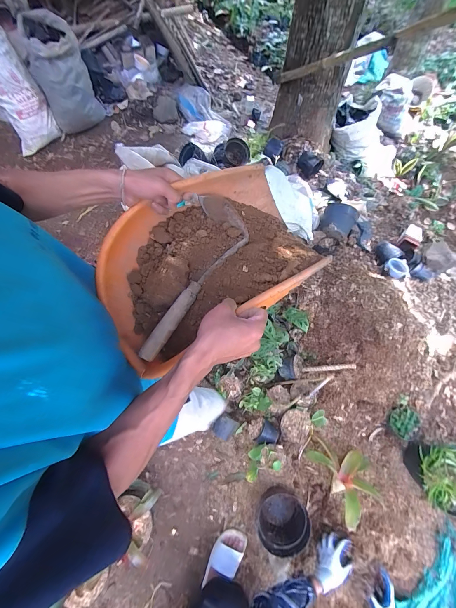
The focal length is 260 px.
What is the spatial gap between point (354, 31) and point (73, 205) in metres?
2.005

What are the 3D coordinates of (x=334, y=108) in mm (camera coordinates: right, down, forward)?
(759, -1387, 1857)

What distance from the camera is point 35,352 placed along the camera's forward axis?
0.733 ft

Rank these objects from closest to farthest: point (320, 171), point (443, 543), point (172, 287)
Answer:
point (172, 287) < point (443, 543) < point (320, 171)

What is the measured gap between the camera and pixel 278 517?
1.196 m

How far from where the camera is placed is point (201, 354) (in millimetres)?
359

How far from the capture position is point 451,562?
0.997 metres

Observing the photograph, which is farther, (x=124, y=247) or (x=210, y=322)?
(x=124, y=247)

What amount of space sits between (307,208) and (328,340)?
0.824 m

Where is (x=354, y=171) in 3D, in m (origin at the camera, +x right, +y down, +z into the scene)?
(1.065, -1.114, 2.207)

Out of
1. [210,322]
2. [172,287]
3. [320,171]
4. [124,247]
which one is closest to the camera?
[210,322]

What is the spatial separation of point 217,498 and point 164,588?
1.309 feet

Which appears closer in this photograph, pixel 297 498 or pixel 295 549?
pixel 295 549

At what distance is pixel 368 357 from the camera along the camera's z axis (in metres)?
1.208

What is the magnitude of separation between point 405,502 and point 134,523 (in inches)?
45.40

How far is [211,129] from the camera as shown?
235.9 centimetres

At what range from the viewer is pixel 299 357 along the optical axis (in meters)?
1.369

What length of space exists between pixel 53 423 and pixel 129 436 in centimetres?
14.8

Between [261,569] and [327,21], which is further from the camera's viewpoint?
[327,21]

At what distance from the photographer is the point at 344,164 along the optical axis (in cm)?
218.3

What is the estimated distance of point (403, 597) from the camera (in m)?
0.997

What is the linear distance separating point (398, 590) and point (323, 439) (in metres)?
0.552

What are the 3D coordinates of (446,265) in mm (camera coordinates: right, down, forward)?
(1445, -255, 1733)
